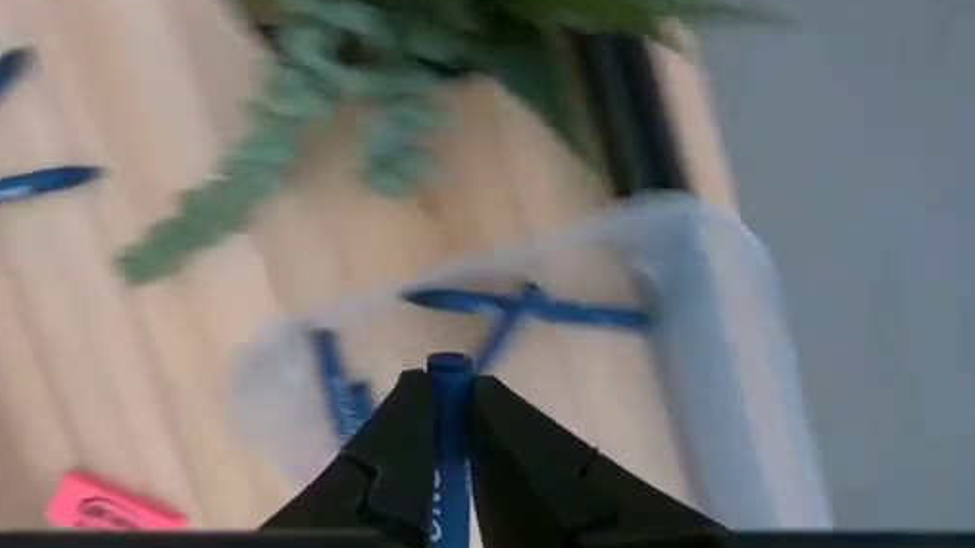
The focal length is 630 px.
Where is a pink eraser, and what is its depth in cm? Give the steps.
Position in the image: (91, 506)
Edge pixels: (51, 497), (165, 506)
Size in pixels = √((165 - 51)² + (506 - 497)²) = 114 px
Actual size ≈ 4.3 cm
Depth = focal length · actual size / size in pixels = 630 · 4.3 / 114 = 23.8 cm
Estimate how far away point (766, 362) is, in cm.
18.3
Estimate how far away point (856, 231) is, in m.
0.736
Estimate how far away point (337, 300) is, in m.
0.236
